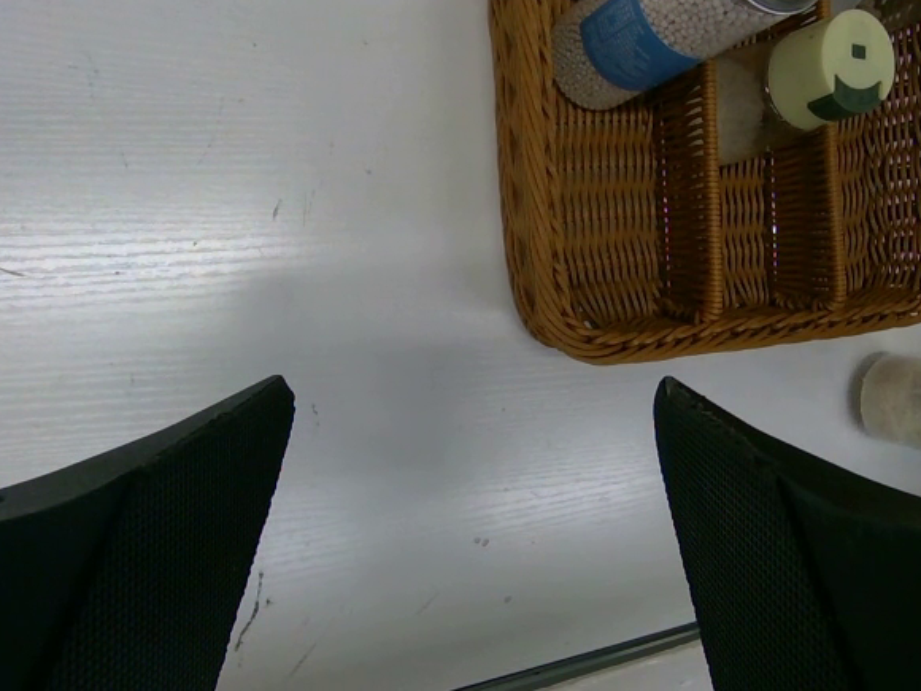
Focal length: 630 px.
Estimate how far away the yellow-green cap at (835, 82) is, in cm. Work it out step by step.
True span: about 4.4 cm
Opposite edges: (816, 24), (846, 116)
Apparent span = sqrt((846 - 816)^2 + (116 - 24)^2) = 97 px
Depth = focal length * true span / apparent span = 630 * 4.4 / 97 = 28.6 cm
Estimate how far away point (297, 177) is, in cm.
30.8
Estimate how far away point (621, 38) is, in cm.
28.4
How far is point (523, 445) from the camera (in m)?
0.359
